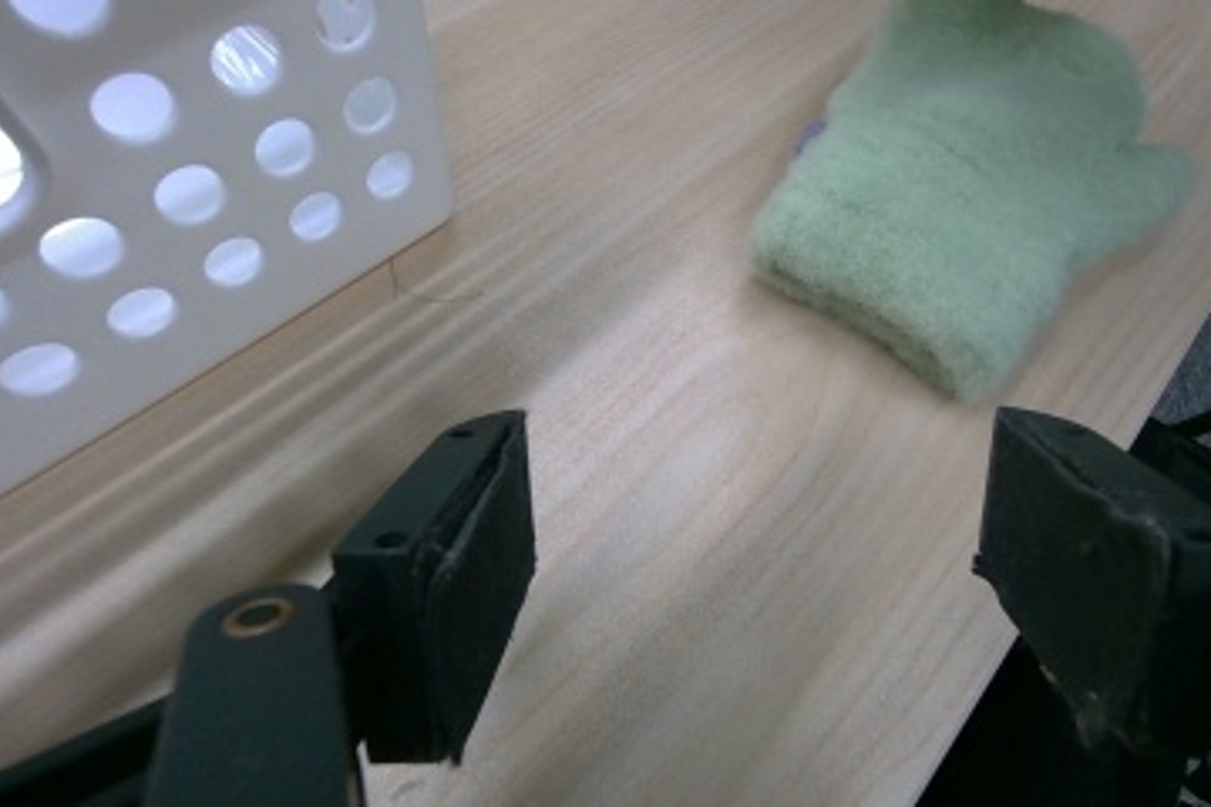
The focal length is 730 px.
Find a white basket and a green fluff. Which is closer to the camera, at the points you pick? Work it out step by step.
White basket: pixel (220, 173), depth ≈ 10.4 cm
Green fluff: pixel (973, 183), depth ≈ 15.5 cm
Compare the depths: 10.4 < 15.5
Closer: white basket
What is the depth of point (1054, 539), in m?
0.079
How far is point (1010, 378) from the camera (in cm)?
15.5
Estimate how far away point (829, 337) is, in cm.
15.3
